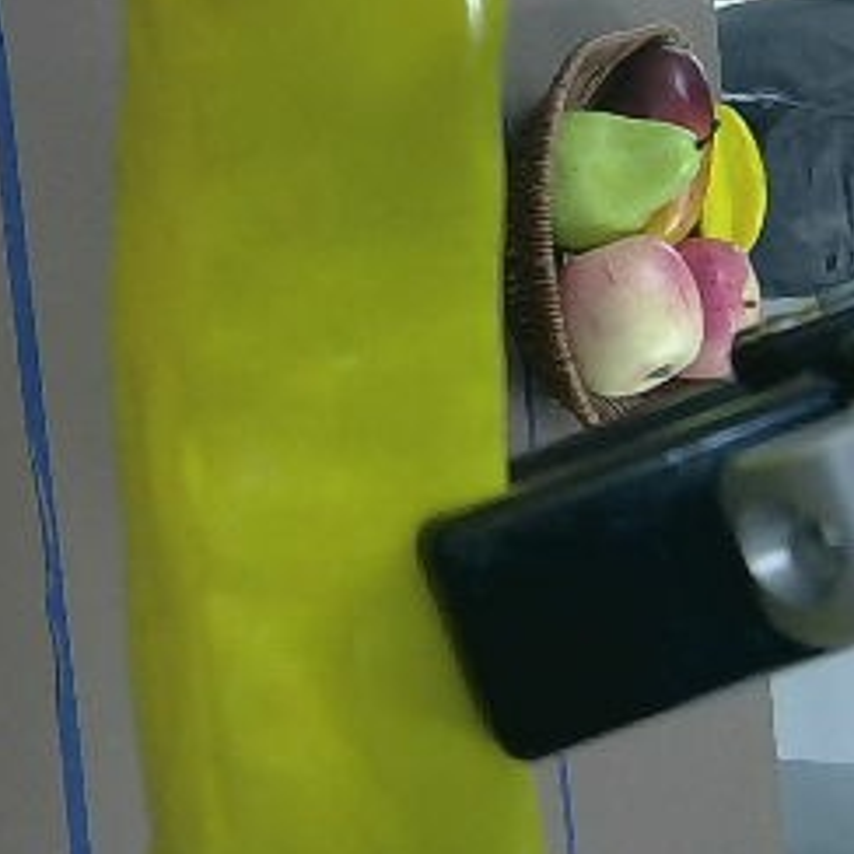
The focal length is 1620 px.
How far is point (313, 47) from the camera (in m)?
0.133
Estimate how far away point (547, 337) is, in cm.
83.0
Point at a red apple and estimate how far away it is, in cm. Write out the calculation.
Position in the image: (628, 292)
Endpoints: (571, 335), (697, 293)
Size in pixels = √((697 − 571)² + (335 − 293)²) = 133 px
Actual size ≈ 6.9 cm
Depth = focal length × actual size / size in pixels = 1620 × 6.9 / 133 = 84.0 cm
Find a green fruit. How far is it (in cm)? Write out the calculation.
Position in the image: (617, 166)
Endpoints: (626, 117), (626, 232)
Size in pixels = 232 − 117 = 115 px
Actual size ≈ 5.9 cm
Depth = focal length × actual size / size in pixels = 1620 × 5.9 / 115 = 83.1 cm
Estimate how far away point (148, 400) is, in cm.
14.4
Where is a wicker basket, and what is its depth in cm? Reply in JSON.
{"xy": [533, 257], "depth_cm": 82.3}
